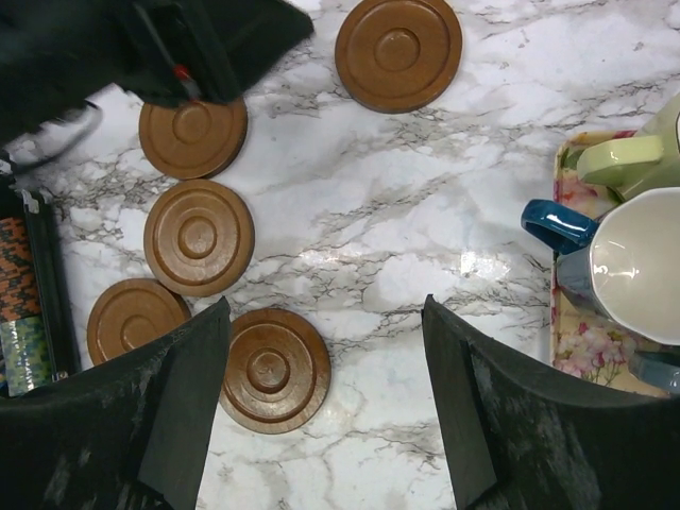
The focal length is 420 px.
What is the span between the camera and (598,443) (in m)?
0.050

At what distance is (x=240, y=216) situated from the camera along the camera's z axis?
1.245 ft

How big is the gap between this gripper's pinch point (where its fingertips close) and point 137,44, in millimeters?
157

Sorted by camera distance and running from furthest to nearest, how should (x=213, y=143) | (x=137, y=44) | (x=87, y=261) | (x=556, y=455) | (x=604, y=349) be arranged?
1. (x=87, y=261)
2. (x=213, y=143)
3. (x=604, y=349)
4. (x=137, y=44)
5. (x=556, y=455)

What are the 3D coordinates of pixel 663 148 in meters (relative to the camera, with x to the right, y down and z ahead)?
(0.179, -0.061, 0.230)

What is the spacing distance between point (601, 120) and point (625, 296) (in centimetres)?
18.1

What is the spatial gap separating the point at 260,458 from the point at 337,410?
8.5cm

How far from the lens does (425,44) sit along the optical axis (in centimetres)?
35.7

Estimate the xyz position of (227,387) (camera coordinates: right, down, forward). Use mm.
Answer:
(-103, 116, 373)

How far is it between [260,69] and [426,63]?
18.2cm

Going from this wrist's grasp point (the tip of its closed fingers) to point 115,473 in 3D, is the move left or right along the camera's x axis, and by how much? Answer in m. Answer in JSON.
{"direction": "left", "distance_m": 0.035}

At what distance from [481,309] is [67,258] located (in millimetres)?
408

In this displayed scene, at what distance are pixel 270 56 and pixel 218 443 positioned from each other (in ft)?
1.083

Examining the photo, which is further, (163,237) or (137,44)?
(163,237)

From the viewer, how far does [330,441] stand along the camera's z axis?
0.363 meters

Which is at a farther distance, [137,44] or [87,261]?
[87,261]

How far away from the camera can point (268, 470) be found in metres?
0.372

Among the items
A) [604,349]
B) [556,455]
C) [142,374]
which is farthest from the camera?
[604,349]

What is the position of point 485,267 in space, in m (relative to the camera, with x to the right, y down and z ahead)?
(0.118, 0.008, 0.345)

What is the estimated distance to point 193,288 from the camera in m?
0.385

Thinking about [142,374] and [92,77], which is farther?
[92,77]

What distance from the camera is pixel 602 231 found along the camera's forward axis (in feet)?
0.736

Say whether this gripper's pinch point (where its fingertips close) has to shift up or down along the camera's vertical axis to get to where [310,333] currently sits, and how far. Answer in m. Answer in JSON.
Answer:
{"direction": "down", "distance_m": 0.046}

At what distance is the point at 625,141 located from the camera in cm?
23.5

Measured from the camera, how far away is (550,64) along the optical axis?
34.3 cm

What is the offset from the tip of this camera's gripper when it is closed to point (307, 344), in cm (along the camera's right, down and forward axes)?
(-2.4, 5.6, 21.1)

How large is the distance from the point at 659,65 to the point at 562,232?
0.670 feet
